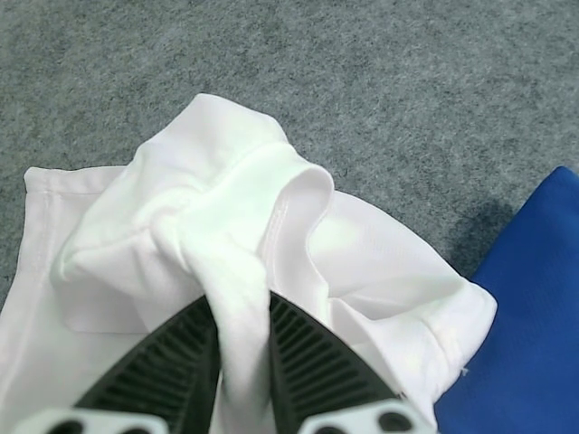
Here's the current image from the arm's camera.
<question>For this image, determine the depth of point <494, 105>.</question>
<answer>23.0 centimetres.</answer>
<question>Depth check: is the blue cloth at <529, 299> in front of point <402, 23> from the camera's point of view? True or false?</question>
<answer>True.</answer>
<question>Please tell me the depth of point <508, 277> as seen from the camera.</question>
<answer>17.9 centimetres.</answer>
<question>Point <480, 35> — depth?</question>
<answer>24.8 centimetres.</answer>
